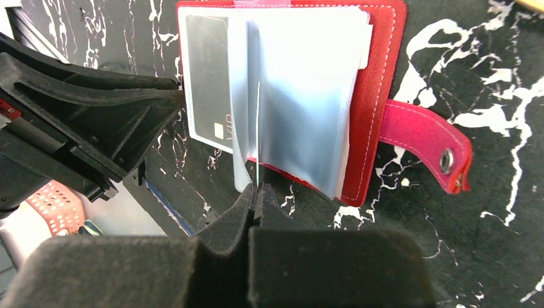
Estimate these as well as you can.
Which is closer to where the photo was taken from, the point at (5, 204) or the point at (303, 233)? Weighing the point at (5, 204) against the point at (303, 233) for camera distance, the nearer is the point at (303, 233).
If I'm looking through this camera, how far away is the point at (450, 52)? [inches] The depth of the point at (450, 52) is 4.4 inches.
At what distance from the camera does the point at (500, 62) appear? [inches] From where the picture was taken, the point at (500, 62) is about 4.0 inches away.
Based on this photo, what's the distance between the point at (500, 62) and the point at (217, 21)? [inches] distance from the point at (500, 62) to the point at (217, 21) is roughly 5.6 inches
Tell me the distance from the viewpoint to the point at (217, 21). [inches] The photo places the point at (217, 21) at a depth of 6.6 inches.
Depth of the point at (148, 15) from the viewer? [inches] The camera depth at the point at (148, 15) is 9.1 inches.
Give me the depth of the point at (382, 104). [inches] The camera's distance to the point at (382, 104) comes out to 5.2 inches.
